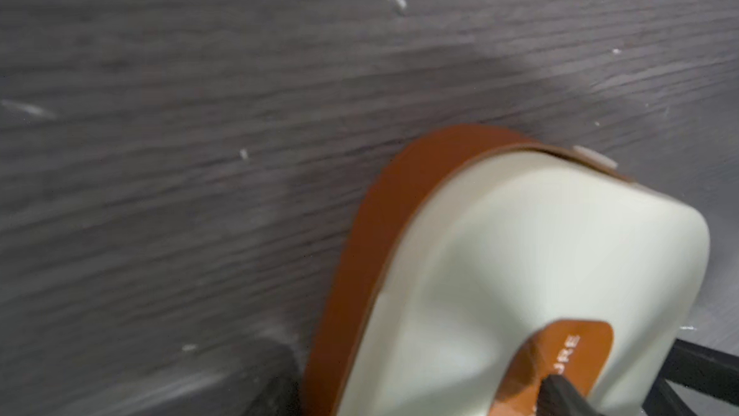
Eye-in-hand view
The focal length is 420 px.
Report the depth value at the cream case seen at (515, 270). 8.0 cm.
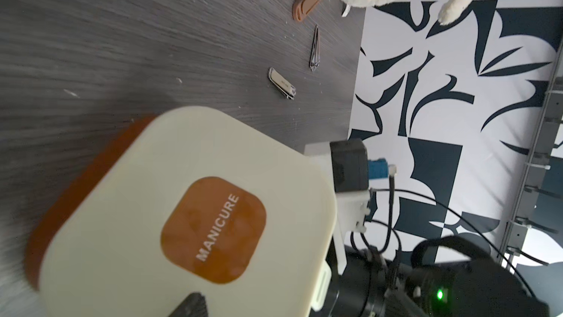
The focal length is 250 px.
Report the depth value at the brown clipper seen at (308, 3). 30.3 cm.
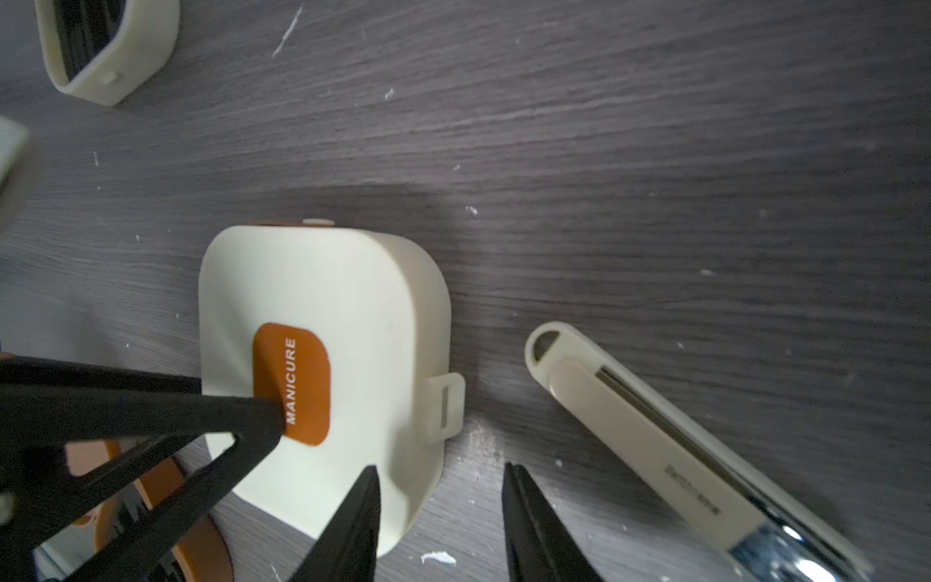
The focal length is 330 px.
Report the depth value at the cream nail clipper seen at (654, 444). 8.8 cm.
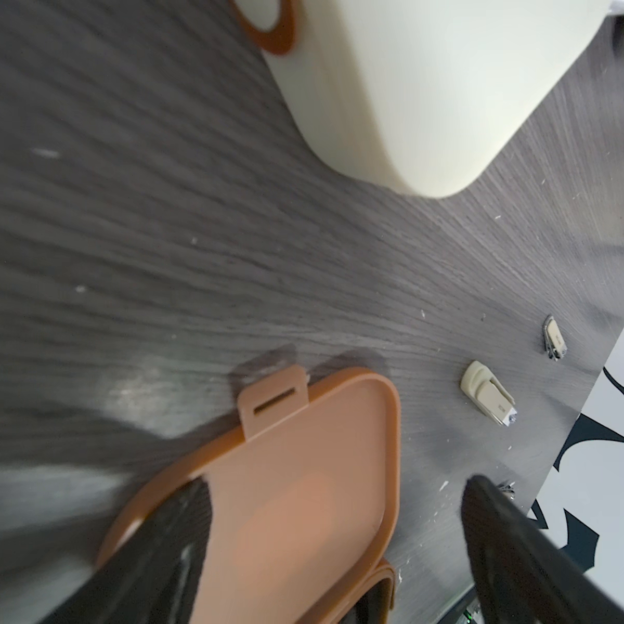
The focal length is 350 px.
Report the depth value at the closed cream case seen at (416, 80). 6.0 cm.
